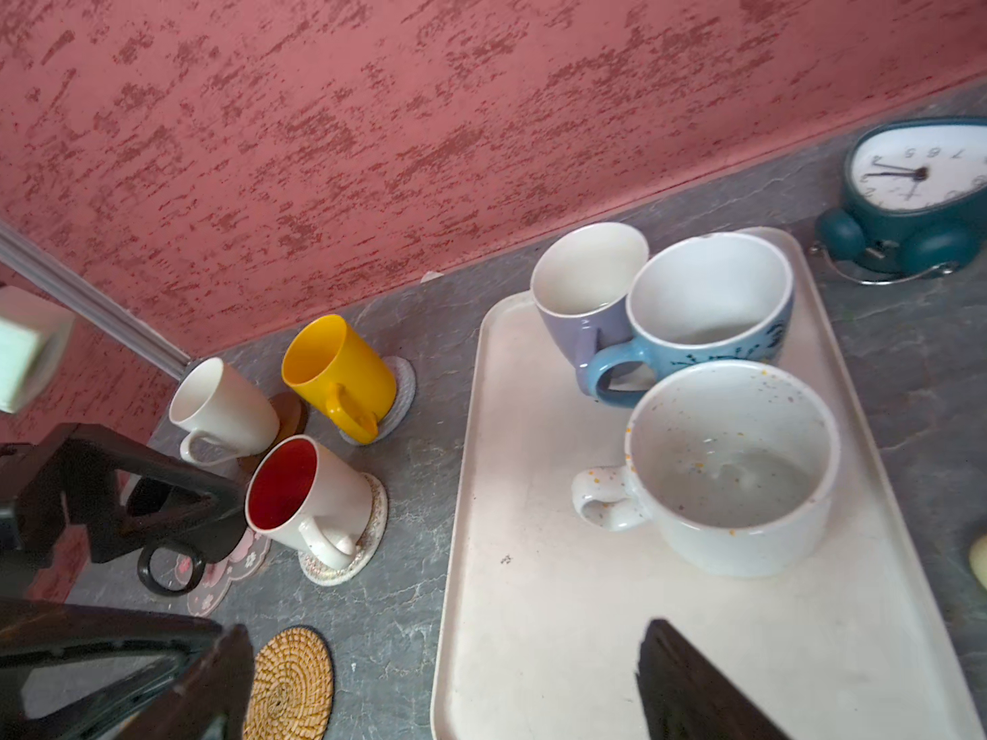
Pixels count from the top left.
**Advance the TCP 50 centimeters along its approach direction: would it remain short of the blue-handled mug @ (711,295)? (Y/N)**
N

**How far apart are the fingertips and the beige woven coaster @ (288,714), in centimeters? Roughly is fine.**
36 centimeters

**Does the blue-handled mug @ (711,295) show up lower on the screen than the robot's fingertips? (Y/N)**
N

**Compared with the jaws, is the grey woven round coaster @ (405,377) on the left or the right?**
left

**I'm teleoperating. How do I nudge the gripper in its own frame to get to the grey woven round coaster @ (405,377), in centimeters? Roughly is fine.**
left: 3 centimeters, down: 13 centimeters, forward: 40 centimeters

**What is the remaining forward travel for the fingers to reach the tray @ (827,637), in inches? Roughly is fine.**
4 inches

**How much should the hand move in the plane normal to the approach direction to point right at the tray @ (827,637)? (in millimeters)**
right: 203 millimeters, down: 125 millimeters

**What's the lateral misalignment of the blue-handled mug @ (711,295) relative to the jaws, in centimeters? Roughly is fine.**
right: 18 centimeters

